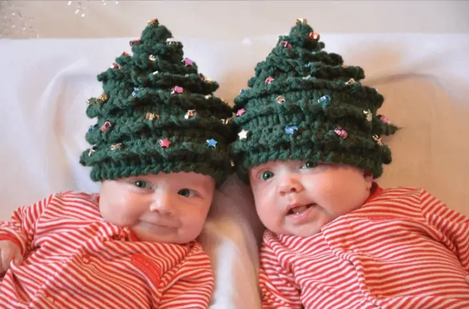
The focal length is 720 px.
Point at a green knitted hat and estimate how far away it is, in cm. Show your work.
Pixel: (309, 110)
Opposite edges: (240, 94), (395, 131)
Apparent size = sqrt((395 - 240)^2 + (131 - 94)^2) = 159 px
Physical size: about 16.6 cm
Distance = focal length * physical size / apparent size = 720 * 16.6 / 159 = 75.2 cm
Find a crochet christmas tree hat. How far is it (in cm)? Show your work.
Pixel: (157, 114)
Opposite edges: (129, 43), (182, 170)
Apparent size = sqrt((182 - 129)^2 + (170 - 43)^2) = 138 px
Physical size: about 14.4 cm
Distance = focal length * physical size / apparent size = 720 * 14.4 / 138 = 75.1 cm
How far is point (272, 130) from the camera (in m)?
0.740
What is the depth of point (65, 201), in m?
0.779
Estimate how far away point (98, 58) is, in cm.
88.3
